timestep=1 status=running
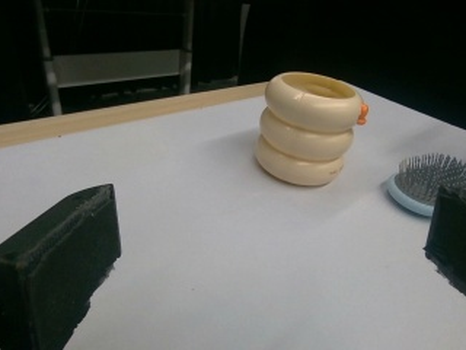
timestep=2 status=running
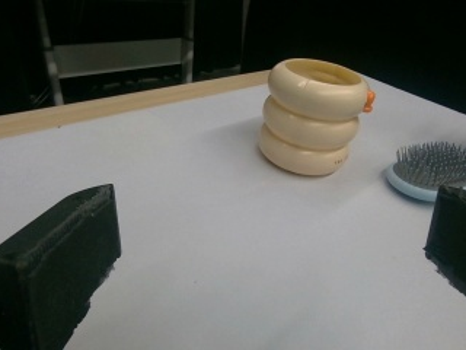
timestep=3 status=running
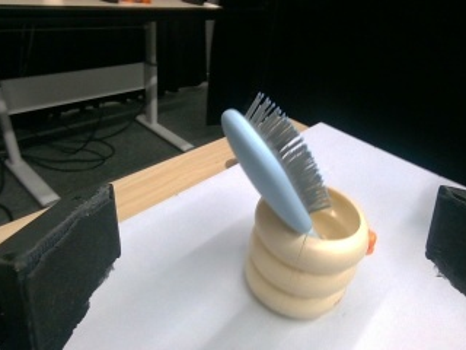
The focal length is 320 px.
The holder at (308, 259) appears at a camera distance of 25 cm.
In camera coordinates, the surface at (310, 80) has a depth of 149 cm.
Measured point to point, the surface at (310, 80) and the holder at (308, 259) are 139 cm apart.
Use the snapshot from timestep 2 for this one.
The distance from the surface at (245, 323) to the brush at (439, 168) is 27 cm.
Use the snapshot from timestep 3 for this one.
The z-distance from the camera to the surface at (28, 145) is 162 cm.
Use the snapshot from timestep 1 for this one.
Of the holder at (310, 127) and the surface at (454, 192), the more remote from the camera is the holder at (310, 127).
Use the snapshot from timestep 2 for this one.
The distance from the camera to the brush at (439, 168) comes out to 33 cm.
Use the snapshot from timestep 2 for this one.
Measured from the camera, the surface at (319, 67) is 35 cm away.
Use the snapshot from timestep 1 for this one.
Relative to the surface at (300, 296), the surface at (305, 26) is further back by 128 cm.
